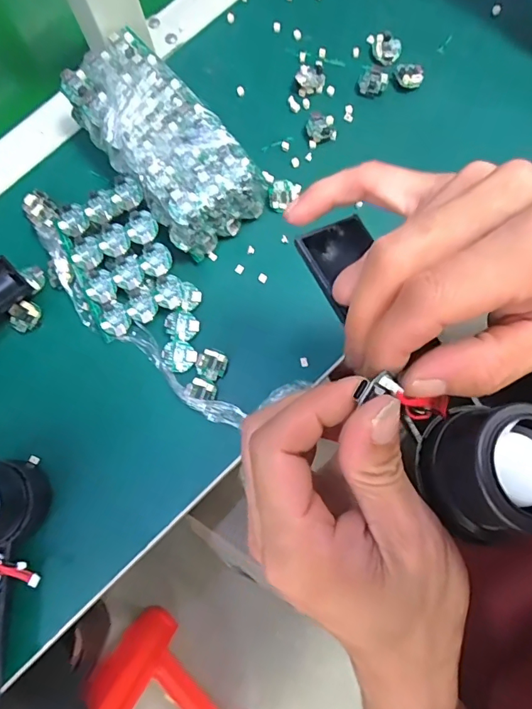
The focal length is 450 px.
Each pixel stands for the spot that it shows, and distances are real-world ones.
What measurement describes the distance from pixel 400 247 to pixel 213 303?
8.33 inches

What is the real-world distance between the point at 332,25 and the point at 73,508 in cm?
45.5

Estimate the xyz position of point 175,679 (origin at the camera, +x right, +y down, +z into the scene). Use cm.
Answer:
(-16.5, 59.5, 80.2)

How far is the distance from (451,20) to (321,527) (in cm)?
45.5

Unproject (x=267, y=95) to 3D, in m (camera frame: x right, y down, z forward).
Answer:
(0.002, -0.224, 0.398)

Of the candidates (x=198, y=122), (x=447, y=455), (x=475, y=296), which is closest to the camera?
(x=475, y=296)

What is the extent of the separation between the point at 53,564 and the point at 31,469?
2.76 inches

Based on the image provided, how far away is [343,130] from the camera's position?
1.260ft

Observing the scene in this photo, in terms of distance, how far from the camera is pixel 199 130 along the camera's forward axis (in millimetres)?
337

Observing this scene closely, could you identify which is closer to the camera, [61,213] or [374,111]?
[61,213]

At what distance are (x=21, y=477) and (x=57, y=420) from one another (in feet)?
0.164

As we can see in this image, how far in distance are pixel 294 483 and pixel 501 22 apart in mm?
459

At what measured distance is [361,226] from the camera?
228mm

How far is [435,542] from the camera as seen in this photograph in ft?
0.529

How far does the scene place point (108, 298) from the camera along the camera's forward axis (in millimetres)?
347

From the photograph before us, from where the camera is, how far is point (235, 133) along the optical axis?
1.264ft

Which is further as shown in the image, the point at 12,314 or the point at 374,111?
the point at 374,111

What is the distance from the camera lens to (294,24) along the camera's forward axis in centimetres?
40.5

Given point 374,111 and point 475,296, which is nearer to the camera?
point 475,296

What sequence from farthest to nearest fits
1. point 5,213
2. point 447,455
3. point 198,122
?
point 5,213 > point 198,122 > point 447,455

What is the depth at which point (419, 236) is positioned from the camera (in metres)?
0.160

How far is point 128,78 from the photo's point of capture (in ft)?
1.140

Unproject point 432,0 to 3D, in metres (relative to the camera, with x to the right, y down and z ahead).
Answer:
(0.150, -0.318, 0.416)
